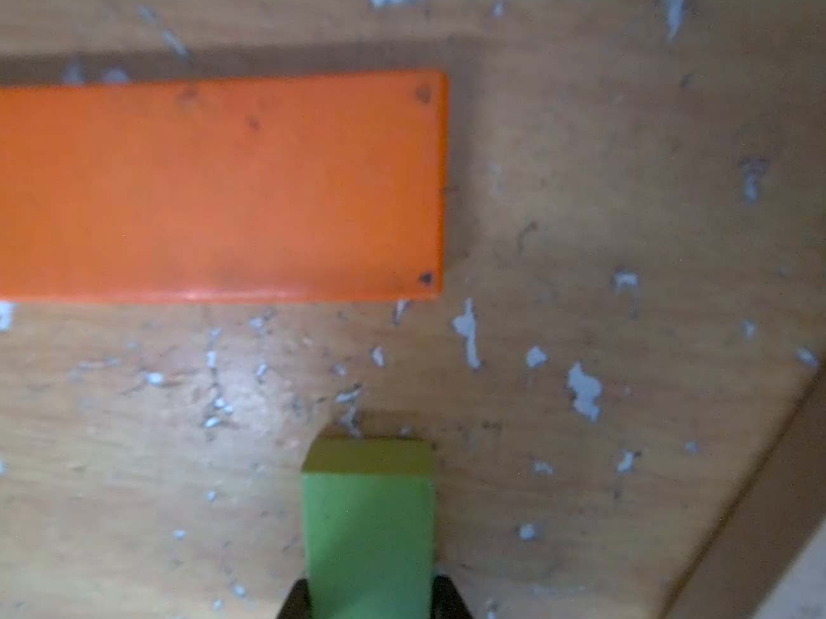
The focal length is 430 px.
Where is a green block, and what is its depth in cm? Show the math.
Location: (369, 487)
Opposite edges: (309, 590), (431, 590)
Apparent span = 431 - 309 = 122 px
Real span: about 2.4 cm
Distance from the camera = focal length * real span / apparent span = 430 * 2.4 / 122 = 8.5 cm
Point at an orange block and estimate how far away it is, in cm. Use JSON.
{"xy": [264, 190], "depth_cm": 6.2}
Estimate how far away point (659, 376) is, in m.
0.079
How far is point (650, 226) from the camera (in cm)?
7.1
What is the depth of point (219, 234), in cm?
6.4
